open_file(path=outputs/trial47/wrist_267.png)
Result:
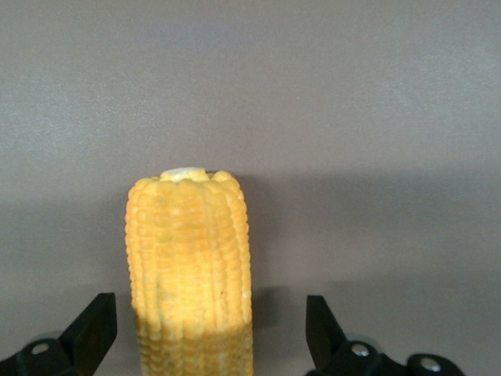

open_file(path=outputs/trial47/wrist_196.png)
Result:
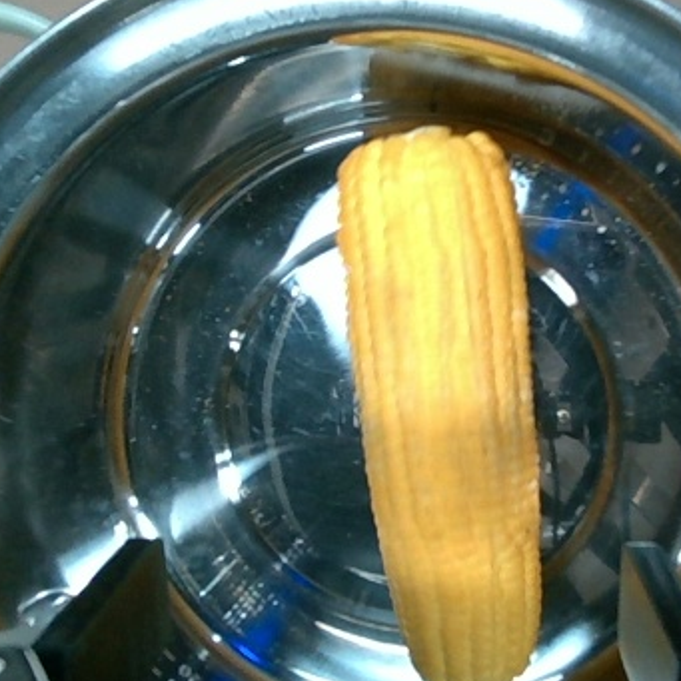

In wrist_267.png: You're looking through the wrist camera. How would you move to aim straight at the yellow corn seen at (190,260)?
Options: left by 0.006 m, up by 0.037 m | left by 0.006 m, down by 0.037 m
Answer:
left by 0.006 m, up by 0.037 m
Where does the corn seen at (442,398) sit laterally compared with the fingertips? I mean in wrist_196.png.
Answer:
right by 0.009 m
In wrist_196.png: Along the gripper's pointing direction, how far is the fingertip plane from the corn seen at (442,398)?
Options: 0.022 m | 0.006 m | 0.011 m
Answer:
0.022 m
